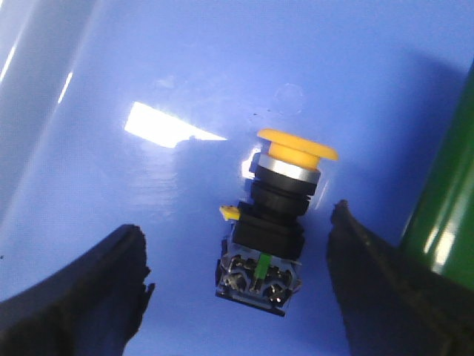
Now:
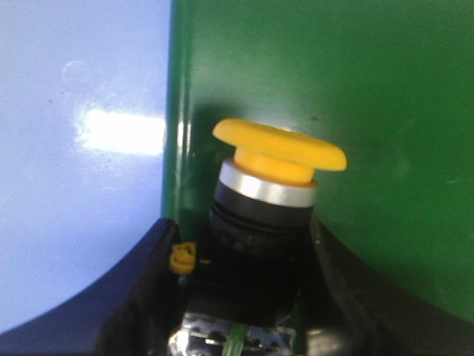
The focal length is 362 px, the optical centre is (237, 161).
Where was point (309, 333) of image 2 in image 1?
on the gripper
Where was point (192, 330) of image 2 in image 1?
moved
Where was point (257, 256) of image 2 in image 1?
moved
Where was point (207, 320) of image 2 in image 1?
moved
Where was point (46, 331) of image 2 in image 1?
on the gripper
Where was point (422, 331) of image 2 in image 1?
on the gripper
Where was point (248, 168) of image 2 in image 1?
moved
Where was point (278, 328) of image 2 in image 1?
on the gripper
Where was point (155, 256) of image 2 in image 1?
on the gripper
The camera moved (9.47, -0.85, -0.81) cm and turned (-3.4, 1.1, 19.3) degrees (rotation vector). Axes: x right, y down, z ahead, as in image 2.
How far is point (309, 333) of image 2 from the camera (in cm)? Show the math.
Match in image 1: it moves with the camera, so can't triangulate
Depth ≈ 9.9 cm
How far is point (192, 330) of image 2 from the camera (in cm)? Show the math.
Match in image 1: it moved, so can't triangulate
Depth ≈ 10.7 cm
